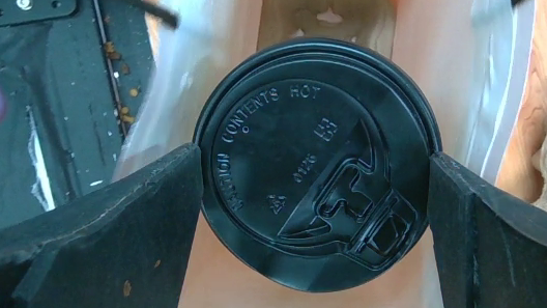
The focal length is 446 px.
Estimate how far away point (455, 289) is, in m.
0.108
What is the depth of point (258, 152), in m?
0.145
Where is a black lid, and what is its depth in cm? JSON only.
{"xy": [311, 152], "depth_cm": 14.4}
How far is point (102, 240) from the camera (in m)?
0.085
